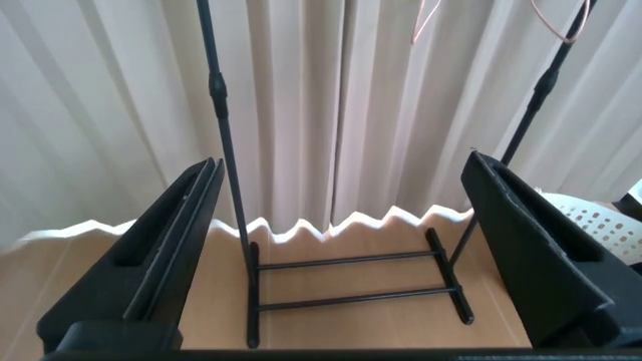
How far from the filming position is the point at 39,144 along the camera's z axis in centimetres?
107.9

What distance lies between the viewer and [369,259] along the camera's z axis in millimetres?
1348

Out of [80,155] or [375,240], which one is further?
[375,240]

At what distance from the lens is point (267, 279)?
4.210 ft

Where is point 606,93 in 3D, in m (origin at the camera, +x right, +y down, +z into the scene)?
(0.982, -0.304, 1.119)

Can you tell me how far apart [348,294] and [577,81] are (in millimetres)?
1067

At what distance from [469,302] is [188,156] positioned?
3.819ft

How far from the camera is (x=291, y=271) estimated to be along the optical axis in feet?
4.300

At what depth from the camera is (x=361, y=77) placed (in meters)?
0.986

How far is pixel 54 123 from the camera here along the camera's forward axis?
1029 millimetres

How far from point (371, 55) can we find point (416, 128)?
360 mm

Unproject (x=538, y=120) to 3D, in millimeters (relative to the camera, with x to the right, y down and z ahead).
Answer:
(792, -223, 1185)

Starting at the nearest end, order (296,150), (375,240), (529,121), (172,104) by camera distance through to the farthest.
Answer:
(529,121) → (172,104) → (296,150) → (375,240)

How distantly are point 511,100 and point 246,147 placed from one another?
0.918 meters

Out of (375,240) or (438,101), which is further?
(375,240)

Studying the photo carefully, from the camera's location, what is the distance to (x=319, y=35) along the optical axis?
891 millimetres

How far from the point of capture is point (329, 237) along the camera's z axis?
1.433 meters

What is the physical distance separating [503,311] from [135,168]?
1.443 metres

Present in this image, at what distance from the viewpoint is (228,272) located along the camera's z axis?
1.303m

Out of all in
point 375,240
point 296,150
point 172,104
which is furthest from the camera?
point 375,240

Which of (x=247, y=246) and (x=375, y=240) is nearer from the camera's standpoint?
(x=247, y=246)

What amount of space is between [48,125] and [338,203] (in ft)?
3.335

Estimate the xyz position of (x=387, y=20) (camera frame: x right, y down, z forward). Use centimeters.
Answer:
(18.7, -44.7, 90.2)
